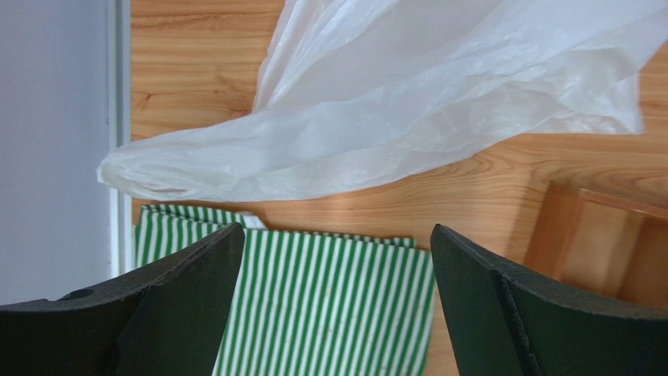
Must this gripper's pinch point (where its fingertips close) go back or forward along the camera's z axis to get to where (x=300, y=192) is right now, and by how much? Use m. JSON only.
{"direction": "forward", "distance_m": 0.146}

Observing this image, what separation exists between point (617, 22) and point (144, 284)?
0.806 feet

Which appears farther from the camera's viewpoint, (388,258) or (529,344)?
(388,258)

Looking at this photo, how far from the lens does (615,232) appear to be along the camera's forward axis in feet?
0.991

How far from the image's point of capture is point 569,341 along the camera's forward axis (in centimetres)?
6.1

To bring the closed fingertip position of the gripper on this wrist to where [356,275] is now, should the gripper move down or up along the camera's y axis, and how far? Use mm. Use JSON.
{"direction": "down", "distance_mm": 59}

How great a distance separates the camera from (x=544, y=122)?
0.898 feet

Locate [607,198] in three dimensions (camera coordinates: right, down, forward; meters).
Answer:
(0.205, 0.006, 0.256)

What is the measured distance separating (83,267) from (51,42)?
0.684 feet

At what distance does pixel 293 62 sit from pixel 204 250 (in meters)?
0.229

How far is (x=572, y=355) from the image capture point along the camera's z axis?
0.060 metres

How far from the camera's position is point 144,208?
12.53 inches

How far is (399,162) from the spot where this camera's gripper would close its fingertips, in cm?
16.3

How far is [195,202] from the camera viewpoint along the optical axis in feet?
1.055

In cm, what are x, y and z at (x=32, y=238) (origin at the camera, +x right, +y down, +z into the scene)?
(-25.6, 4.0, 28.0)

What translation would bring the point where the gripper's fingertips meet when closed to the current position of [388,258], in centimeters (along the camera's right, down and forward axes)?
(4.6, 4.3, 16.3)

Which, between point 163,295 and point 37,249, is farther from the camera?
point 37,249

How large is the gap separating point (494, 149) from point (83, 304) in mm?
313

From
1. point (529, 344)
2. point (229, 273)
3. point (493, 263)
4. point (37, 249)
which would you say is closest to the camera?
point (529, 344)

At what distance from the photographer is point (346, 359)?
1.066ft

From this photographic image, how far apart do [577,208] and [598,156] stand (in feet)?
0.247

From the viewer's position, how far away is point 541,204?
0.306 metres

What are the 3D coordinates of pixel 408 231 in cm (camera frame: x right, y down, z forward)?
(6.5, 3.7, 31.8)

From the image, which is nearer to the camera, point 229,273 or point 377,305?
point 229,273

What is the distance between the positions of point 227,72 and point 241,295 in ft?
0.700

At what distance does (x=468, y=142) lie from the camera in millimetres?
286

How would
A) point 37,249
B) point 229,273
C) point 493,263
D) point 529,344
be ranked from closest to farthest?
point 529,344, point 493,263, point 229,273, point 37,249
